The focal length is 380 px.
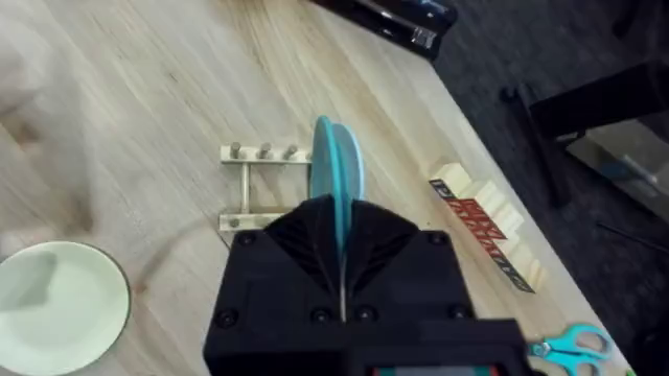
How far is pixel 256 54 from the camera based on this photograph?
0.409 metres

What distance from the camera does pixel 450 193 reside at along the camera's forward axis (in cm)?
43.4

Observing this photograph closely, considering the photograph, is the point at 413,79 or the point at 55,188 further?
the point at 413,79

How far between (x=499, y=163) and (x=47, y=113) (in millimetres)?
1479

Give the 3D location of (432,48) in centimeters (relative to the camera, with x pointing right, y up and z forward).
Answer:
(11.1, 16.1, 45.8)

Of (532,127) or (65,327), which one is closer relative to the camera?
(65,327)

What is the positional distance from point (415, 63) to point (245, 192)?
0.838ft

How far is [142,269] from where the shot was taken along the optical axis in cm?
36.0

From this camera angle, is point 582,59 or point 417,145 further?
point 582,59

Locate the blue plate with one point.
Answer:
(337, 167)

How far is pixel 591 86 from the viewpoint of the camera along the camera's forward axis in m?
1.227

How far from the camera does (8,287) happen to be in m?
0.326

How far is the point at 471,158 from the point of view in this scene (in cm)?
47.3

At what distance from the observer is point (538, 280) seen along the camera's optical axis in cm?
44.7

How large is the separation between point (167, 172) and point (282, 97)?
14.0 centimetres

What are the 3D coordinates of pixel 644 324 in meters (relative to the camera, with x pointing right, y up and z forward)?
(1.332, -0.621, 1.666)

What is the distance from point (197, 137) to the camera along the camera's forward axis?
385 millimetres

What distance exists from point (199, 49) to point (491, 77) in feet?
4.643
